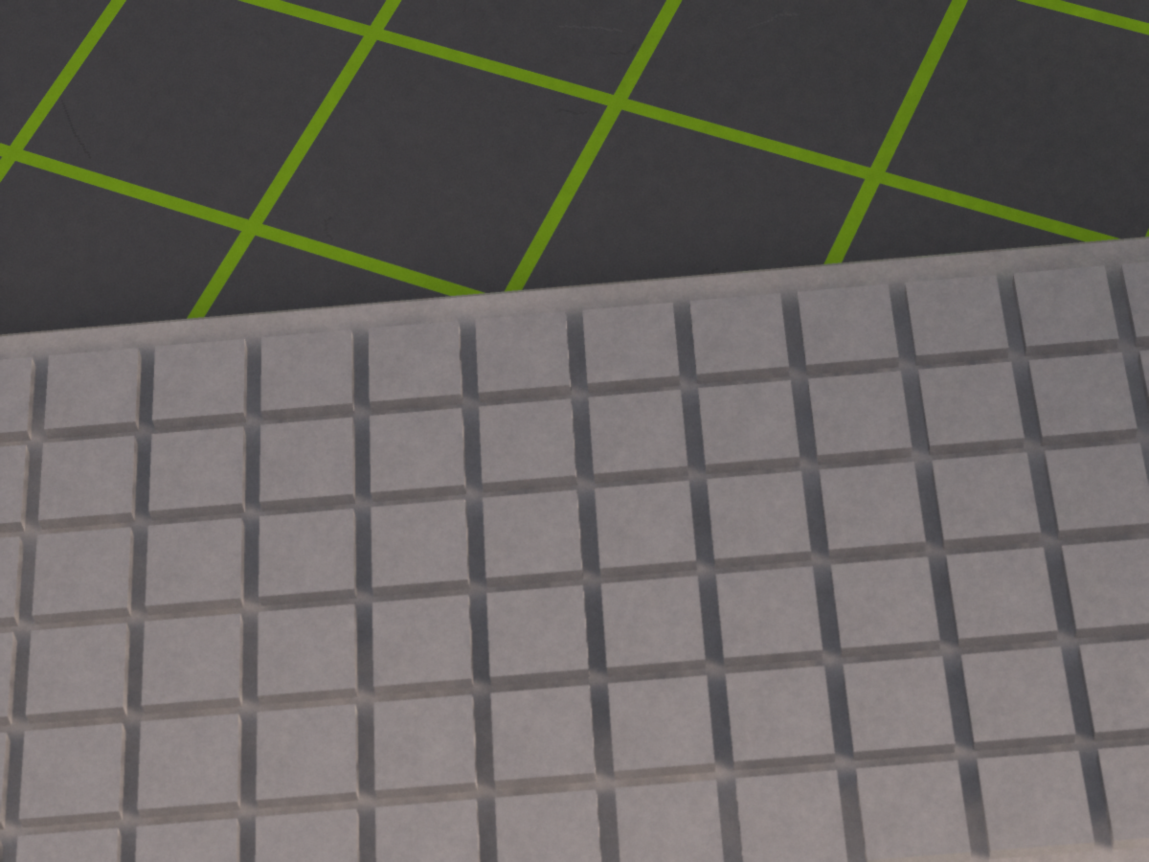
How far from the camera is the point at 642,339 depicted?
0.507 metres

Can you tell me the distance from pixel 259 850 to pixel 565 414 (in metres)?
0.095

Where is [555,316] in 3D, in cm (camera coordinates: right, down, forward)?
(-0.3, -2.0, 51.1)

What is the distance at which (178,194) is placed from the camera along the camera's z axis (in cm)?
55.5

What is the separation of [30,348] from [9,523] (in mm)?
39

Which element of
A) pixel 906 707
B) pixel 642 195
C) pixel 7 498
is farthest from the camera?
pixel 642 195

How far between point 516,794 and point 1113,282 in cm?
14.3

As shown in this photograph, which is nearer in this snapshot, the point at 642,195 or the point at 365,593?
the point at 365,593

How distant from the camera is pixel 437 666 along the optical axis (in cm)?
47.2

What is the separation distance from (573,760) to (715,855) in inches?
1.11

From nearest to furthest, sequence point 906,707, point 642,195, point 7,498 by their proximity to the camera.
point 906,707
point 7,498
point 642,195

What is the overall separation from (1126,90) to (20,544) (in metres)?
0.225

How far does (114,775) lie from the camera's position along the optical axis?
464mm

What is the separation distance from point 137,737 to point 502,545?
68mm

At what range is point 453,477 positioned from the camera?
1.616ft

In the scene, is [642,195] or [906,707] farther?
[642,195]

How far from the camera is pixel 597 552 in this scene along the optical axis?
48.6 centimetres

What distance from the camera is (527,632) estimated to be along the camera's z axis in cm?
47.4

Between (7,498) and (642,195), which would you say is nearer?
(7,498)

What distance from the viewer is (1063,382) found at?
49.5 centimetres

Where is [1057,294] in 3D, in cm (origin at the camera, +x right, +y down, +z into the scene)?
(8.4, -2.4, 50.6)

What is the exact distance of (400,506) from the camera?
49.0 cm

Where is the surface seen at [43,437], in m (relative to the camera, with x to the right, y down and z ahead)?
(-0.093, 0.001, 0.507)
